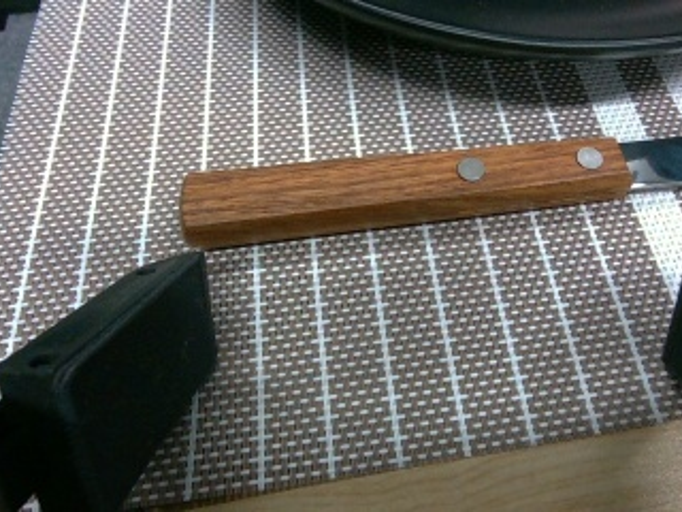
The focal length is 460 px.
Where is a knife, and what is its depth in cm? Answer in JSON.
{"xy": [403, 190], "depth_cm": 9.8}
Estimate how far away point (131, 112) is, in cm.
12.0
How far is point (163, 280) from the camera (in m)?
0.072
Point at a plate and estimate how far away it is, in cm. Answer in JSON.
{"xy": [574, 26], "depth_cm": 10.8}
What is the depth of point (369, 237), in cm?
10.5
